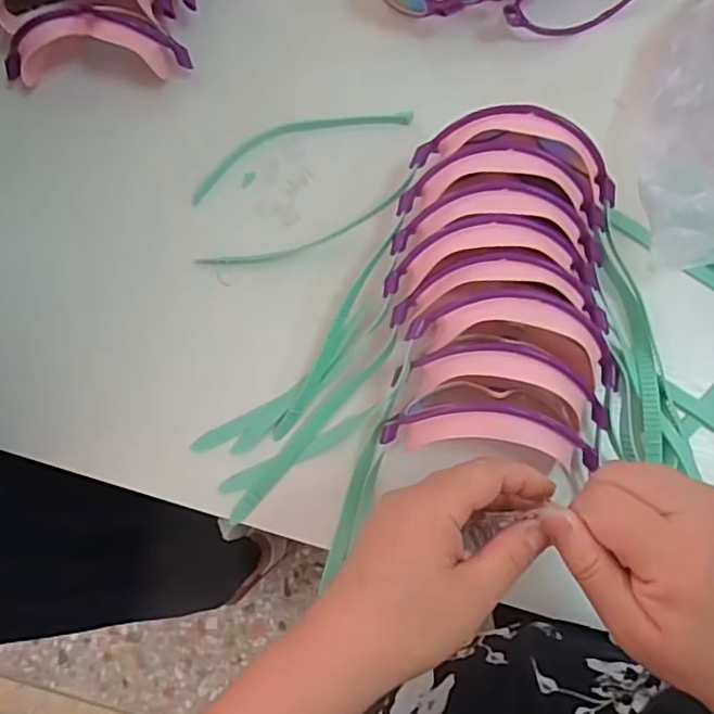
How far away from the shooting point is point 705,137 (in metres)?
0.453

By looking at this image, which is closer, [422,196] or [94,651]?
[422,196]

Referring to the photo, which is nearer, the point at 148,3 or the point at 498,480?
the point at 498,480

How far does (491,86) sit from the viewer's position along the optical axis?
1.780 feet

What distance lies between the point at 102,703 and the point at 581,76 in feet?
4.257

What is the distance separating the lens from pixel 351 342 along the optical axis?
489 millimetres

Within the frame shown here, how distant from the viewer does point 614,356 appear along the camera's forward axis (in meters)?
0.458

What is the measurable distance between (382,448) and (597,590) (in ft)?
0.712

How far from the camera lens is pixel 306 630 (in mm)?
284

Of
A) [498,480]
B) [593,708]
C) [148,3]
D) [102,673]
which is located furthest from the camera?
[102,673]

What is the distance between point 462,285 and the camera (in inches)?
17.79

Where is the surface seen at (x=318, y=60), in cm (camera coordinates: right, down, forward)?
(-3.5, -26.8, 56.6)

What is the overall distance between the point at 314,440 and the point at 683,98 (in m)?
0.380

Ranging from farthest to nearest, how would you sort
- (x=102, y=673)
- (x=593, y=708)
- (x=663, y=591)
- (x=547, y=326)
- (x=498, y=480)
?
1. (x=102, y=673)
2. (x=547, y=326)
3. (x=593, y=708)
4. (x=498, y=480)
5. (x=663, y=591)

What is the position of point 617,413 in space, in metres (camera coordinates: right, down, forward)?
(0.189, 0.041, 0.454)

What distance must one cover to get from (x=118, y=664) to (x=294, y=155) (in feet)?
3.551

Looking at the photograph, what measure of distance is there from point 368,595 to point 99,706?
1.175 m

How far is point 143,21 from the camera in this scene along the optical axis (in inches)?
20.65

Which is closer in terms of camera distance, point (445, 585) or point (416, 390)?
point (445, 585)

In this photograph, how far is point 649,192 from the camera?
1.416 feet

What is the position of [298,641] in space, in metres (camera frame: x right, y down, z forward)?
(-0.026, 0.129, 0.283)

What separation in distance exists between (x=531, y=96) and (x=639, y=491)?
1.243ft

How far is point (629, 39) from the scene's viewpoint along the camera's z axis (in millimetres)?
533
